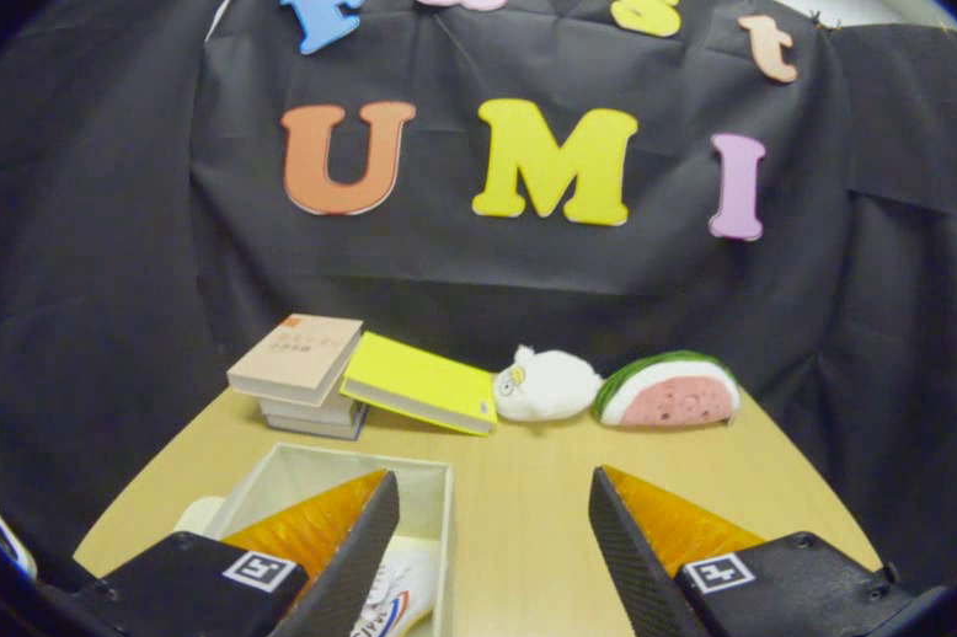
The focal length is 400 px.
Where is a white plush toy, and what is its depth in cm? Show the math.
Pixel: (545, 389)
Edge pixels: (496, 379), (596, 394)
Apparent span = √((596 − 496)² + (394 − 379)²) = 101 px
Actual span ≈ 18.0 cm
Distance from the camera = focal length × actual span / apparent span = 400 × 18.0 / 101 = 71.3 cm
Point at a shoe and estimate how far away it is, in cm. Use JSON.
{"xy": [397, 604], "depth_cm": 29.2}
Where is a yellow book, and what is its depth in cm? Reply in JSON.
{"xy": [415, 383], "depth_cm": 62.0}
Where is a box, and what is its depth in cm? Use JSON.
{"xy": [299, 469], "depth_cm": 34.4}
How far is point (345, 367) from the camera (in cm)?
60.5
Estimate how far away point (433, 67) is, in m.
0.733
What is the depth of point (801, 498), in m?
0.413
